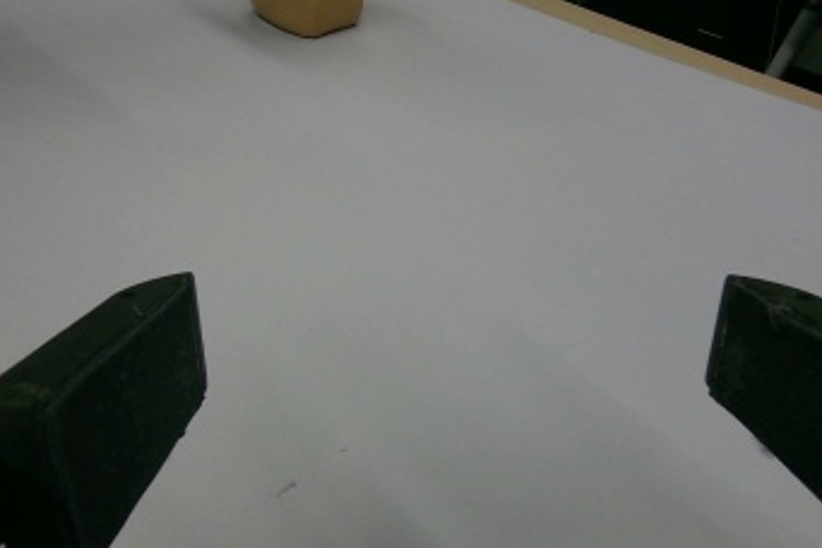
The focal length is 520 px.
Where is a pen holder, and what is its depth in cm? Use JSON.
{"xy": [306, 1], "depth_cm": 34.2}
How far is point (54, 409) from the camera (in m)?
0.055
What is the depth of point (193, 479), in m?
0.148
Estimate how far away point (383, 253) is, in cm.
21.8
